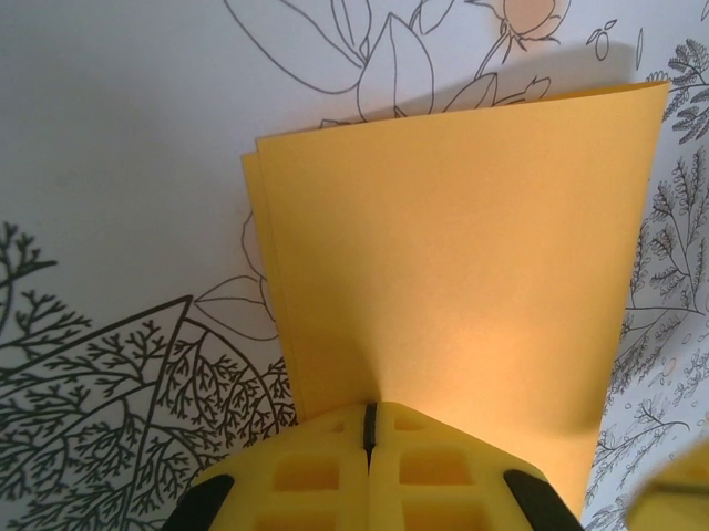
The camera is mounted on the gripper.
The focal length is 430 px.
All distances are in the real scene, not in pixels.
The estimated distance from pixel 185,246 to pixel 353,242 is 27mm.
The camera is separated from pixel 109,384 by 63mm.
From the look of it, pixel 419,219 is 79mm from the camera.
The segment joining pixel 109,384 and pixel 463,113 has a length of 72mm.
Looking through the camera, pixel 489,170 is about 83mm away.
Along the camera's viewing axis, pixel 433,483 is 71mm out.
